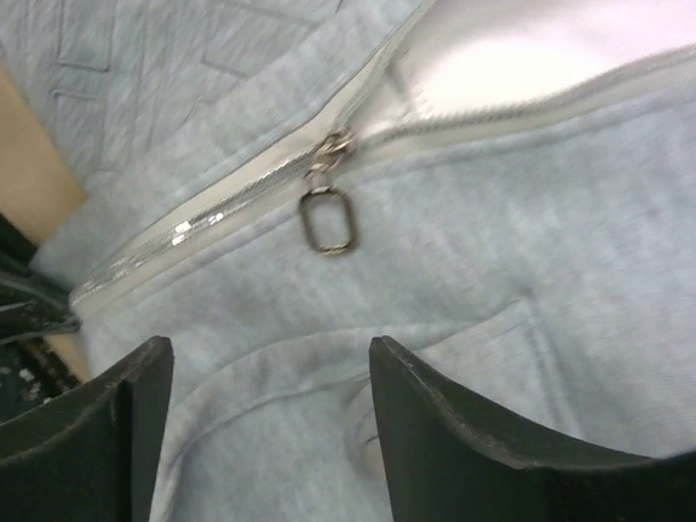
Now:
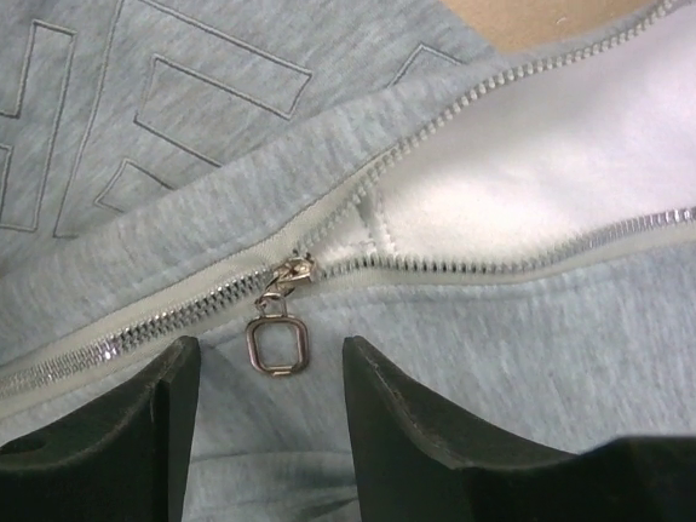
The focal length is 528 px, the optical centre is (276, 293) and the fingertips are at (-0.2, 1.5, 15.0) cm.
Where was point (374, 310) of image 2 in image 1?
[414, 177]
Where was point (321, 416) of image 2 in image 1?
[377, 291]
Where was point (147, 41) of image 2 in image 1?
out of view
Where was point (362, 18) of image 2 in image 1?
out of view
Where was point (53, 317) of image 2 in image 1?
[138, 213]
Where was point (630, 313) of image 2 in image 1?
[678, 145]
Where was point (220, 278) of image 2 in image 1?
[273, 162]
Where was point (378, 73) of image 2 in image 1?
out of view
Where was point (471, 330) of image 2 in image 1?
[513, 186]
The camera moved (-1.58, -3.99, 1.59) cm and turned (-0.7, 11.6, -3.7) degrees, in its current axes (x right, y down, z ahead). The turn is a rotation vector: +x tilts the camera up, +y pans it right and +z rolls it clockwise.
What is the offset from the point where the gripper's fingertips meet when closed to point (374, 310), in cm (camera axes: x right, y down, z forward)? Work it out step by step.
In image 1: (414, 177)
Lens distortion: small
With the camera's turn undone = (414, 177) rotated by (0.7, -11.6, 3.7) degrees = (311, 180)
Parallax in y = 180 - 310 = -130 px
Pixels from centre = 180 - 293 = -113 px
Depth = (focal length * move down - pixels from centre * move ahead) / parallax = (528 * (-3.99) - (-113) * 1.59) / (-130) = (-2106.72 - (-179.67)) / (-130) = -1927.05 / (-130) = 14.8 cm
Right of the camera = (x - centre x) * depth / focal length = (374 - 276) * 14.8 / 528 = 2.7 cm
Down from the camera = (y - centre y) * depth / focal length = (310 - 293) * 14.8 / 528 = 0.5 cm
Offset = (right, down, depth) - fingertips = (2.7, 0.5, 14.8) - (-0.2, 1.5, 15.0) = (2.9, -1.0, -0.2) cm
Is that point where the fingertips would close? maybe
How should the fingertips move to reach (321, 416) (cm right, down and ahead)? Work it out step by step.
In image 1: (377, 291)
Lens distortion: small
With the camera's turn undone = (377, 291) rotated by (0.7, -11.6, 3.7) degrees = (269, 288)
Parallax in y = 288 - 416 = -128 px
Pixels from centre = 288 - 293 = -5 px
Depth = (focal length * move down - pixels from centre * move ahead) / parallax = (528 * (-3.99) - (-5) * 1.59) / (-128) = (-2106.72 - (-7.95)) / (-128) = -2098.77 / (-128) = 16.4 cm
Right of the camera = (x - centre x) * depth / focal length = (321 - 276) * 16.4 / 528 = 1.4 cm
Down from the camera = (y - centre y) * depth / focal length = (416 - 293) * 16.4 / 528 = 3.8 cm
Offset = (right, down, depth) - fingertips = (1.4, 3.8, 16.4) - (-0.2, 1.5, 15.0) = (1.6, 2.3, 1.4) cm
Is that point where the fingertips would close? no
